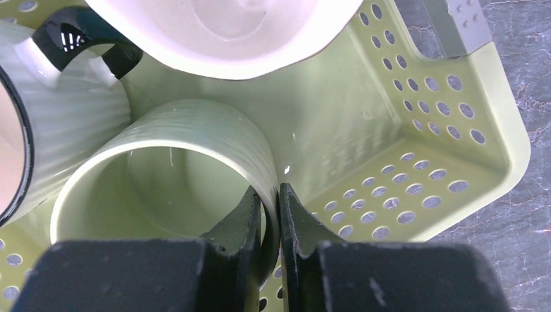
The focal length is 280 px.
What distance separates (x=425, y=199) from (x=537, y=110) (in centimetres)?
14.4

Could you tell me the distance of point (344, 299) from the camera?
1.17 inches

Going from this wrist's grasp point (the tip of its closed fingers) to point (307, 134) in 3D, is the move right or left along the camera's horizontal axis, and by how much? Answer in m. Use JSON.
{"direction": "right", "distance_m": 0.025}

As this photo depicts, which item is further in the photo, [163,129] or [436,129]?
[436,129]

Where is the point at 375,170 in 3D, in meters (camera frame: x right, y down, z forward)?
(0.069, 0.009, 0.191)

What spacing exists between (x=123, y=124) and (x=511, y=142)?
0.644 feet

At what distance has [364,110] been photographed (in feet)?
0.635

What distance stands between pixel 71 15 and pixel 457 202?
0.172 metres

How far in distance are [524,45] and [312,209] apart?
18.5 centimetres

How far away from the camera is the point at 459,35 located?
107 millimetres

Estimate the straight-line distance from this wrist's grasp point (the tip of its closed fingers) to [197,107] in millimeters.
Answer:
59

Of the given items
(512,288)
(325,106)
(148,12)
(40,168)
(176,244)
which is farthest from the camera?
(512,288)

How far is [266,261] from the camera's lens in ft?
0.310

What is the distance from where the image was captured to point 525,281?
9.78 inches

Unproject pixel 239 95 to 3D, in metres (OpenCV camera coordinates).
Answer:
(-0.023, -0.040, 0.184)

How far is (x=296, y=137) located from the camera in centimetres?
19.5

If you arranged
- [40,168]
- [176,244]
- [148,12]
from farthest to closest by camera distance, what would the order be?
[40,168] → [148,12] → [176,244]

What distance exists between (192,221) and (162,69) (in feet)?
0.321

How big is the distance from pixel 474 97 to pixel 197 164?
0.154 metres

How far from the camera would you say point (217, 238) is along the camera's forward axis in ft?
0.254

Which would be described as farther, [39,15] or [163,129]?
[39,15]

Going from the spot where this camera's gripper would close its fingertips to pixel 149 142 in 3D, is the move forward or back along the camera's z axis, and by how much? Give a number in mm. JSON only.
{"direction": "back", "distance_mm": 51}

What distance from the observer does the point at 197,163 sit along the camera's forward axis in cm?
18.4

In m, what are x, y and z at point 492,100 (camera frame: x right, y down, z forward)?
(0.090, -0.023, 0.115)

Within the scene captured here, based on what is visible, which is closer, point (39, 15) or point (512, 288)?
point (39, 15)

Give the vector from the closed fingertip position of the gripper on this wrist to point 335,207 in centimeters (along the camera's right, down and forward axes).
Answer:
(4.2, 1.6, 3.4)

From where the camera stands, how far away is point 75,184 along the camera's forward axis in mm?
104
